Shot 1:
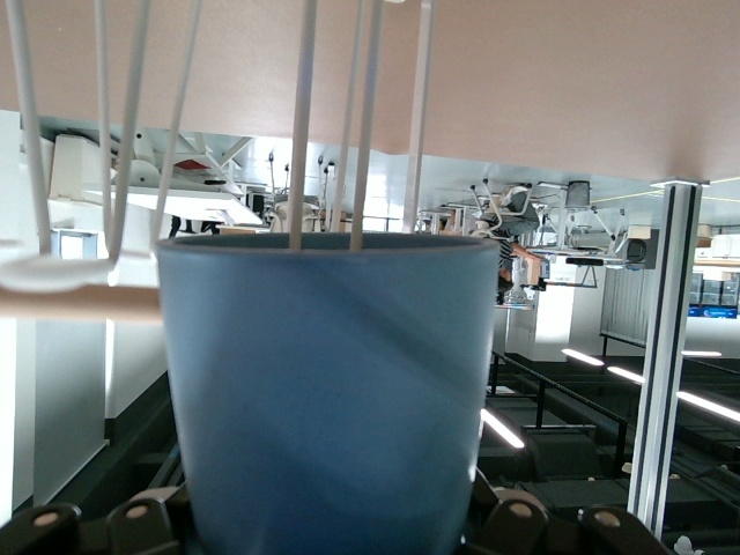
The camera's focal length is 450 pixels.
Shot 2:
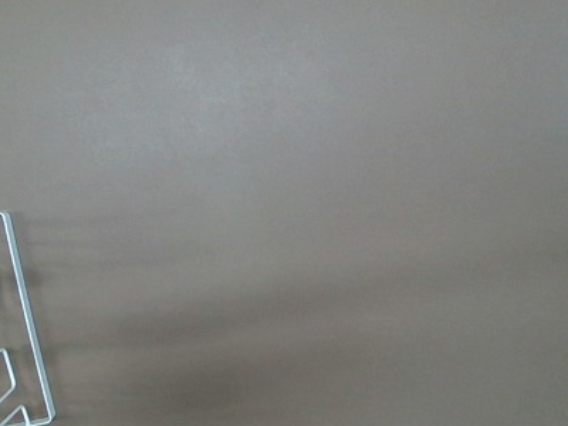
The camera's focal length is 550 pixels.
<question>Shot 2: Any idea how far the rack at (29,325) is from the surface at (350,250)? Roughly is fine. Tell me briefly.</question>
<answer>About 14 in, straight-line.</answer>
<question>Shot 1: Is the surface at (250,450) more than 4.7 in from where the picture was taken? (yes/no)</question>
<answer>no</answer>
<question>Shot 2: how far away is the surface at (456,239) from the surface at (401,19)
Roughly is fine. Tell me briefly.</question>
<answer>Somewhere around 9 in.</answer>
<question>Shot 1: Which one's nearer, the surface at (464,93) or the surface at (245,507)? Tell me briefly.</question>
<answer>The surface at (245,507), by the look of it.</answer>
